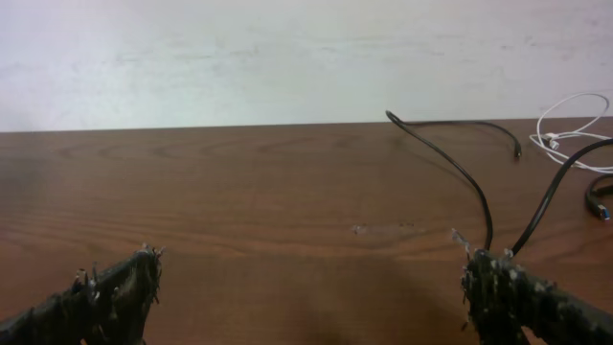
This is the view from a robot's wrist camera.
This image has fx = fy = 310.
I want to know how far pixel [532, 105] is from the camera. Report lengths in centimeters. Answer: 56 cm or so.
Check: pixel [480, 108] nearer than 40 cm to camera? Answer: No
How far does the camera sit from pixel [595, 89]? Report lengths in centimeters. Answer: Approximately 54 cm.
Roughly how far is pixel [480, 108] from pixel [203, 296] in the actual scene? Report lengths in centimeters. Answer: Estimated: 56 cm.
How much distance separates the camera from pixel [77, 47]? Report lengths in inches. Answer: Approximately 23 in.
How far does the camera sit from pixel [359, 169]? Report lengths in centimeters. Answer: Close to 47 cm.
